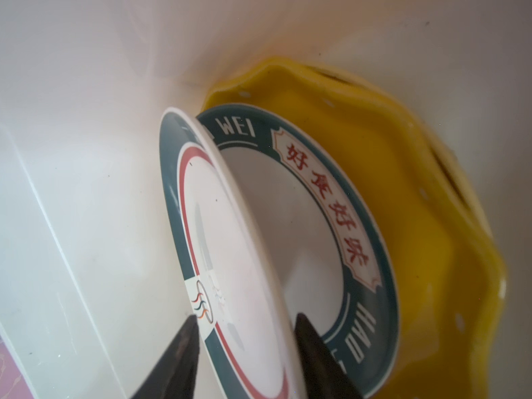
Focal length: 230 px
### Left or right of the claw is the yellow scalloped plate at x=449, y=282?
right

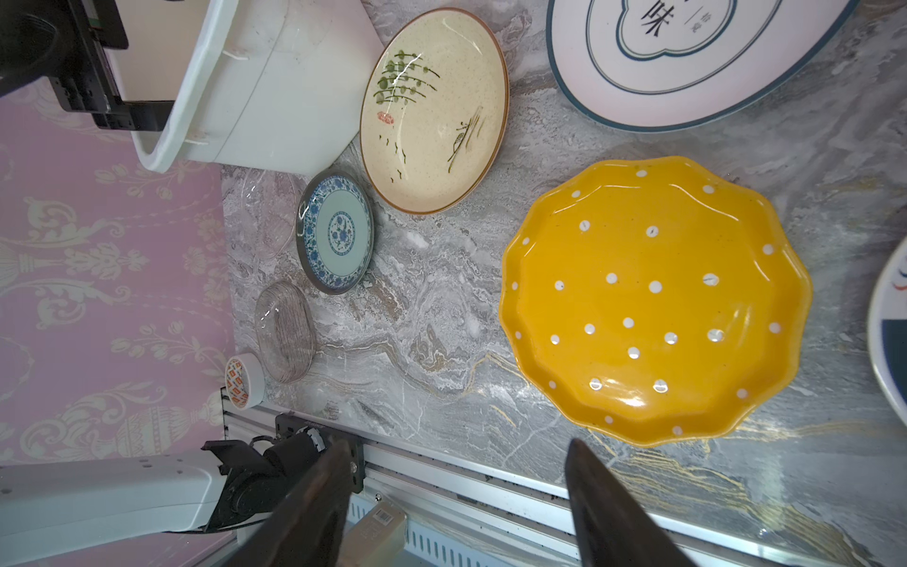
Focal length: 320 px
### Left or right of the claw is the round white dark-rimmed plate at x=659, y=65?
right

